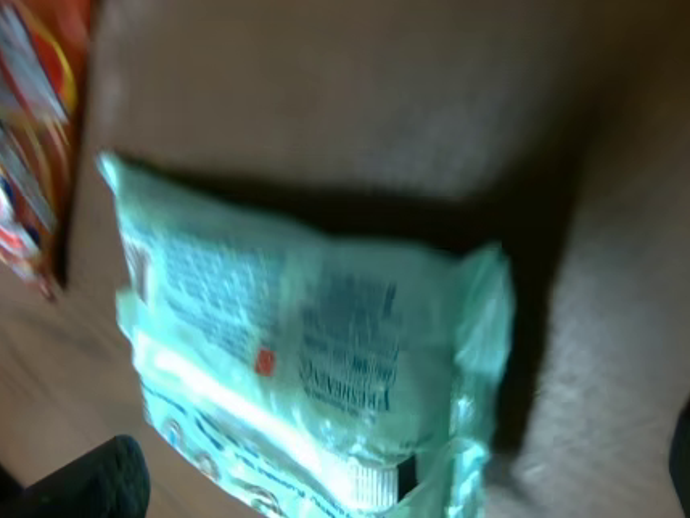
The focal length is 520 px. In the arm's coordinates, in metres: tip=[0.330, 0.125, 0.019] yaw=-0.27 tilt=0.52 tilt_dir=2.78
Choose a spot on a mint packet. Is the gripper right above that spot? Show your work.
Mint packet: pixel (322, 343)
Spot straight below the gripper: (396, 465)
Offset right in the picture: about -0.019 m
Offset up in the picture: about 0.019 m
Picture right, in the arm's axes = (cos(yaw), sin(yaw)) = (cos(-0.27), sin(-0.27)) = (0.964, -0.267)
Picture up, in the arm's axes = (-sin(yaw), cos(yaw)) = (0.267, 0.964)
Move = offset right * picture right + offset up * picture up = -0.019 * (0.964, -0.267) + 0.019 * (0.267, 0.964) = (-0.013, 0.023) m
Goal = tip + move = (0.330, 0.125) + (-0.013, 0.023) = (0.317, 0.148) m
Distance to move = sqrt((-0.013)^2 + 0.023^2) = 0.026 m
Lined up (within 0.02 m)? 0.026 >= 0.02, so no
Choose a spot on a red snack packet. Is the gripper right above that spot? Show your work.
Red snack packet: pixel (0, 37)
Spot straight below the gripper: (396, 465)
Offset right in the picture: about -0.117 m
Offset up in the picture: about 0.075 m
Picture right, in the arm's axes = (cos(yaw), sin(yaw)) = (cos(-0.27), sin(-0.27)) = (0.964, -0.267)
Picture up, in the arm's axes = (-sin(yaw), cos(yaw)) = (0.267, 0.964)
Move = offset right * picture right + offset up * picture up = -0.117 * (0.964, -0.267) + 0.075 * (0.267, 0.964) = (-0.093, 0.104) m
Goal = tip + move = (0.330, 0.125) + (-0.093, 0.104) = (0.237, 0.229) m
Distance to move = sqrt((-0.093)^2 + 0.104^2) = 0.140 m
Lined up (within 0.02 m)? 0.140 >= 0.02, so no
